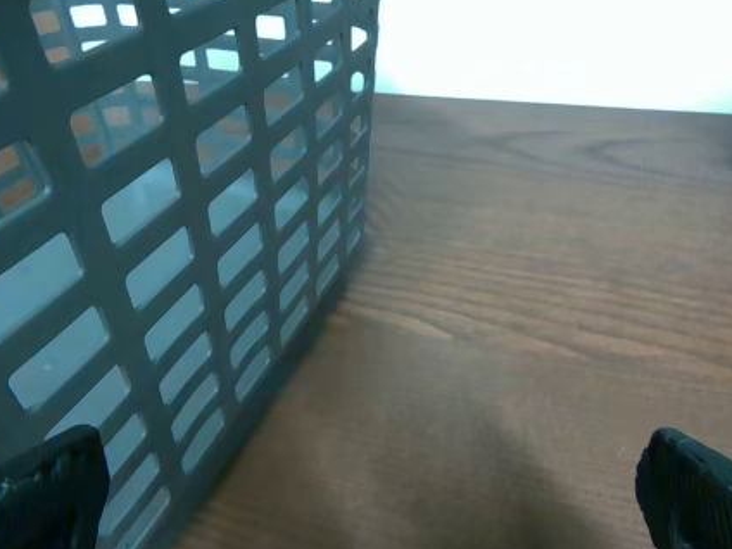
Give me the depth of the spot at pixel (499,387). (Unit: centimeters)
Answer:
29.7 cm
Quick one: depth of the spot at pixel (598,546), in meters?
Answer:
0.232 m
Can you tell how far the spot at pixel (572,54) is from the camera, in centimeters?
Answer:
53.7 cm
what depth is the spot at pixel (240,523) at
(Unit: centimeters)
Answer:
24.7 cm
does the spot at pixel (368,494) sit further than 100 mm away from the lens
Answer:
yes
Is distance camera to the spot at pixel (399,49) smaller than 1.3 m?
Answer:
yes
